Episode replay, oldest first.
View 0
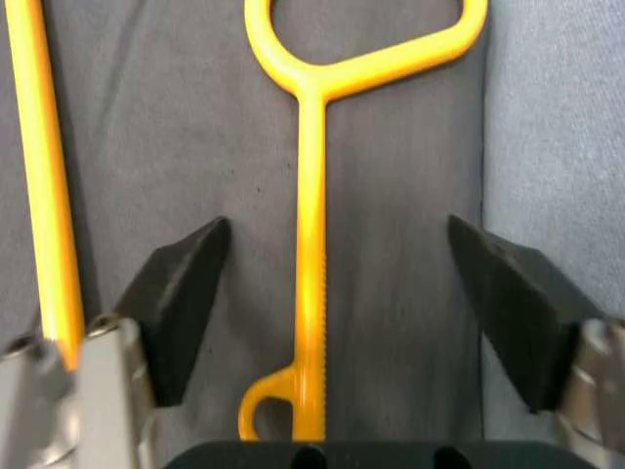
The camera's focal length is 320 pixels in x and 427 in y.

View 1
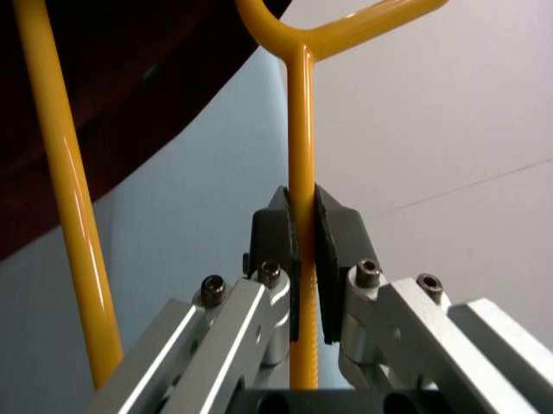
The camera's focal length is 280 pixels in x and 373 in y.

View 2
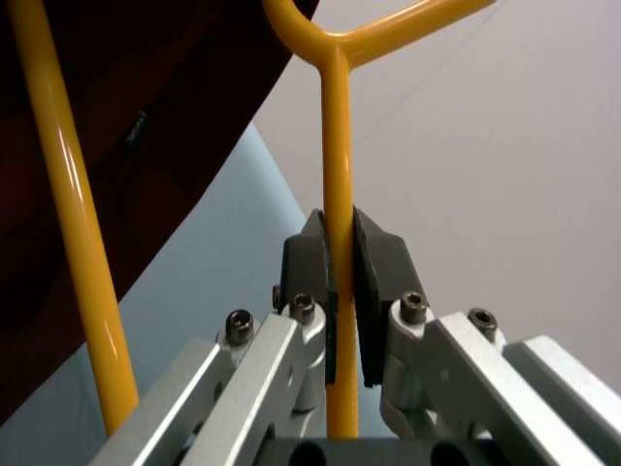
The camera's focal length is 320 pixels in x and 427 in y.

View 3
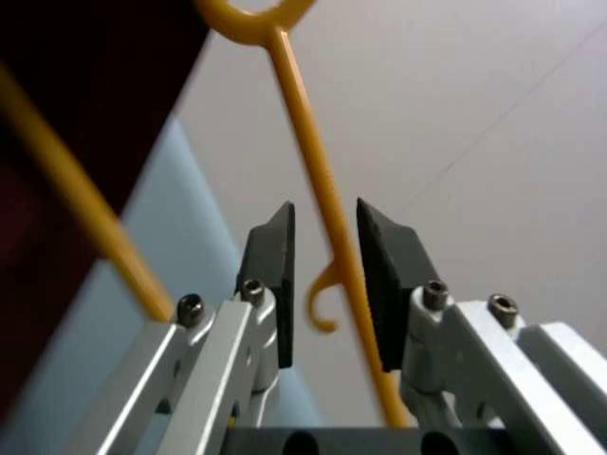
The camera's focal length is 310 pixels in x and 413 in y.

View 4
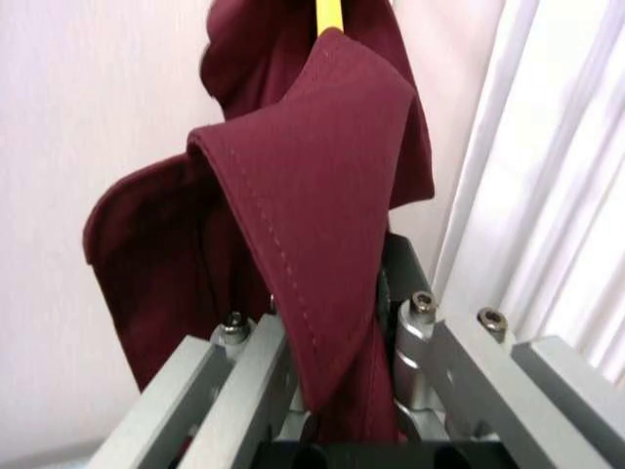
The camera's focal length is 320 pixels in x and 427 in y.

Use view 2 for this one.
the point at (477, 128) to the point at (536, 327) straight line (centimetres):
29.4
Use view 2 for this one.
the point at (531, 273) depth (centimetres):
56.9
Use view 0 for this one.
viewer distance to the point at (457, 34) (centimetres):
14.8
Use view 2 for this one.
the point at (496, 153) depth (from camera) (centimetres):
59.9
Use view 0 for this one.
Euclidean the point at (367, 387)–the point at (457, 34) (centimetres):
12.9
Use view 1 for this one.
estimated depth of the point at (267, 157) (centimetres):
59.6
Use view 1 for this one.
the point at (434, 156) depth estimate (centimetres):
64.9
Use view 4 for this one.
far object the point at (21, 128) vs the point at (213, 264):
point at (21, 128)
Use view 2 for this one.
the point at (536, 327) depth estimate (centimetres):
55.9
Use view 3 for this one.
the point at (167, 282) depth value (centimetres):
58.0
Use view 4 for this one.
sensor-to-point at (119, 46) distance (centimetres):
38.0
